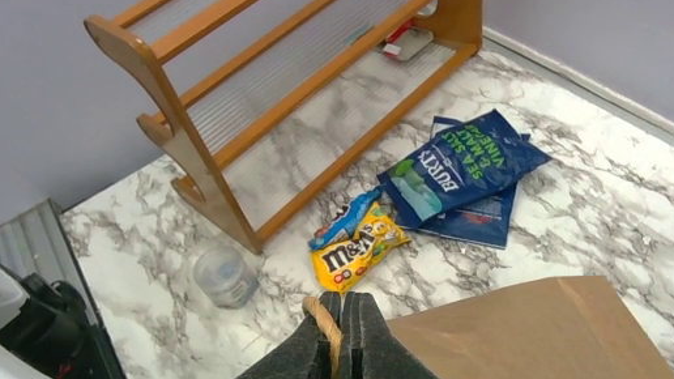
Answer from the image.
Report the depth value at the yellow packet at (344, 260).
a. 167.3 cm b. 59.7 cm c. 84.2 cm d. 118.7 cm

b.

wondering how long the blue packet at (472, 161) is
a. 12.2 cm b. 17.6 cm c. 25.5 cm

b.

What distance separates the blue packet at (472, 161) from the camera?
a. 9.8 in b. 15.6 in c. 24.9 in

c.

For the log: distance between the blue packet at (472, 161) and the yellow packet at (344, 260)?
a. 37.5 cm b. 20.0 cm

b.

